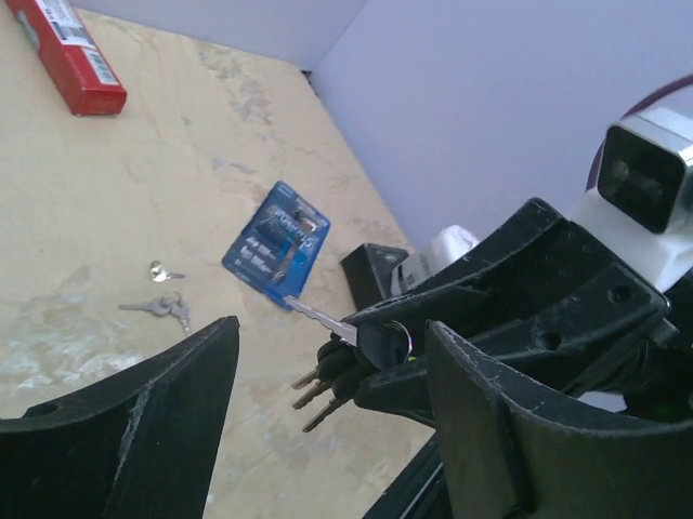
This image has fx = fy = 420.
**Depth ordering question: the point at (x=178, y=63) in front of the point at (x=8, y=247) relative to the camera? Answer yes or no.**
no

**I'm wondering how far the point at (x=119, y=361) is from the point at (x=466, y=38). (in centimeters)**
approximately 70.6 cm

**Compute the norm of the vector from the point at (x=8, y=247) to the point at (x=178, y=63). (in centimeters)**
approximately 38.7 cm

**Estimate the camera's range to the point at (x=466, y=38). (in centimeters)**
approximately 71.3 cm

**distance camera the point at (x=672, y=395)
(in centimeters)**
approximately 25.0 cm

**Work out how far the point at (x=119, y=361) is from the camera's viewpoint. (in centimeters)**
approximately 35.6 cm

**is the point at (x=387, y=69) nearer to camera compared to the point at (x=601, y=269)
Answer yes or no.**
no

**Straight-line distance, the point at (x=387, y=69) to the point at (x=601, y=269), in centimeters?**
approximately 73.6 cm

